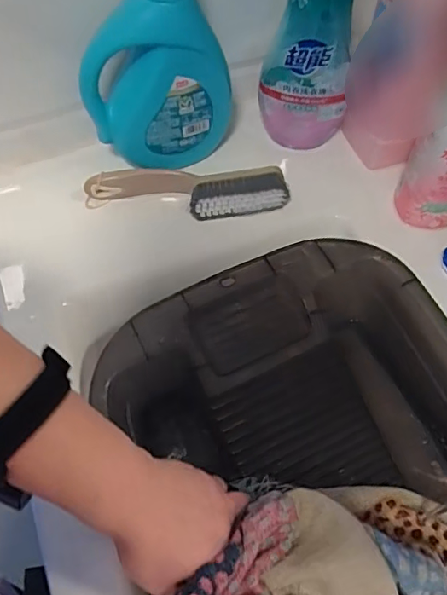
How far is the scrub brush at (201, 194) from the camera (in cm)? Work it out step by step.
Edges: (86, 196), (289, 192)
Real size across the view: about 21.9 cm
Size in the image = sqrt((289 - 86)^2 + (196 - 192)^2) = 203 px
Focal length: about 510 px
Depth = focal length * real size / size in the image = 510 * 21.9 / 203 = 55.0 cm
